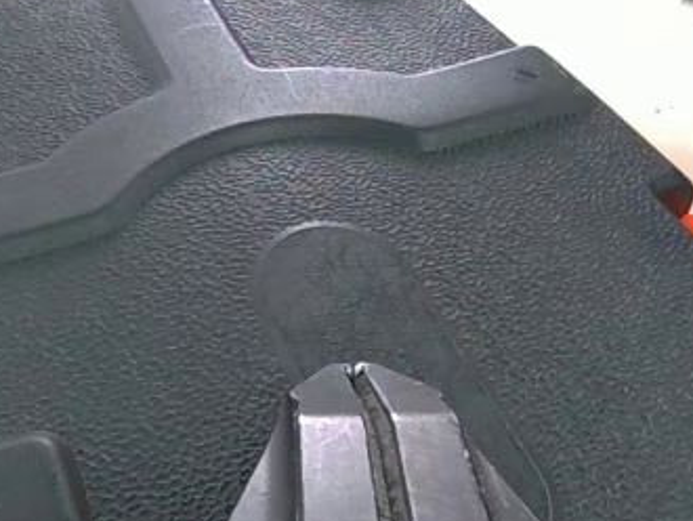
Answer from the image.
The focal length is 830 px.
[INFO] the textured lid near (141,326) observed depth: 12.3 cm
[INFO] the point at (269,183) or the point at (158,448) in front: The point at (158,448)
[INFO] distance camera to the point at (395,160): 15.2 cm
